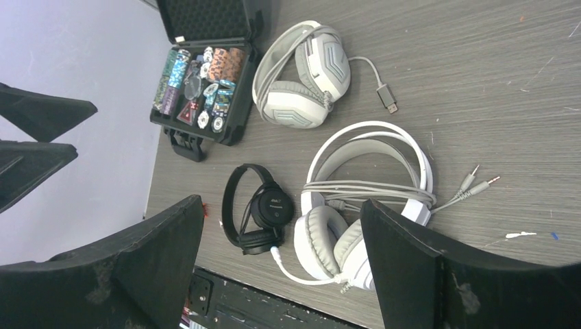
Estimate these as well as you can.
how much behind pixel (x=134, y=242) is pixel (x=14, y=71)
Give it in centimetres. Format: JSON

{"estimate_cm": 57.0}

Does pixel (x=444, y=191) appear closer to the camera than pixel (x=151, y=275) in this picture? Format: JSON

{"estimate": false}

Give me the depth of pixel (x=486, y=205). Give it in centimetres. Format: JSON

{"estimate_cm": 34.6}

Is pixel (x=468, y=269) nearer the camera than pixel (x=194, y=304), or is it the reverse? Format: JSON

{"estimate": "pixel (x=468, y=269)"}

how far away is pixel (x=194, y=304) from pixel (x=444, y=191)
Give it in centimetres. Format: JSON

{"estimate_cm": 52.9}

